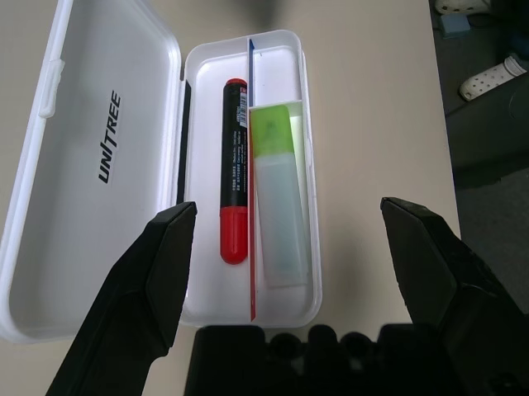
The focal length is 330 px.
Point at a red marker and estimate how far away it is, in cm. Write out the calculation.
Position in the image: (235, 173)
Opposite edges: (221, 171), (247, 171)
Apparent size = 247 - 221 = 26 px
Actual size: about 1.6 cm
Depth = focal length * actual size / apparent size = 330 * 1.6 / 26 = 20.3 cm
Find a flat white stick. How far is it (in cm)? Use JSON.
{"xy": [280, 215], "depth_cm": 19.3}
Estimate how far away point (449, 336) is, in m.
0.08
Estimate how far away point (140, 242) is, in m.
0.09
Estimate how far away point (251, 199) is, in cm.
19.9
